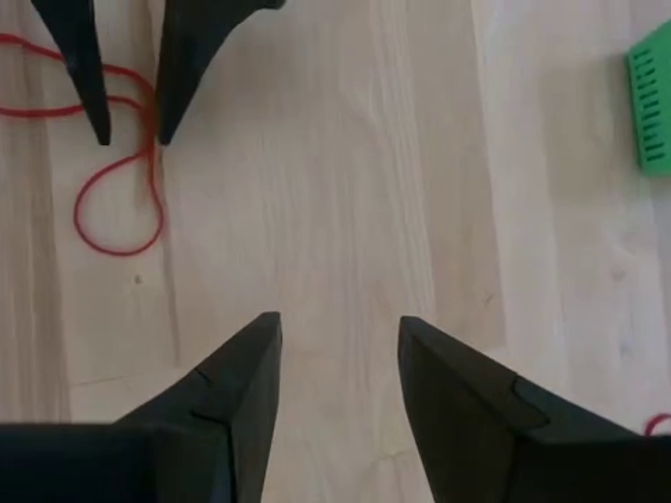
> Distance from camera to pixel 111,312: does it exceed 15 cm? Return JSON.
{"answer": true}
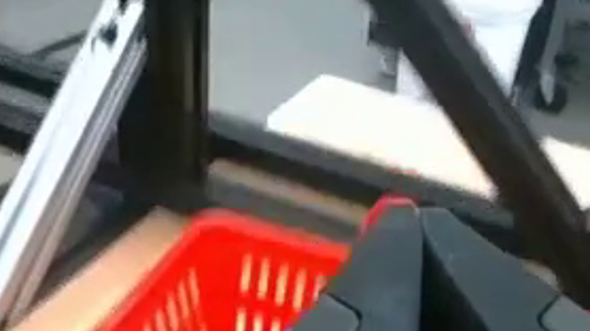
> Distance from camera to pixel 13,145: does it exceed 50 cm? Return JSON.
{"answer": false}
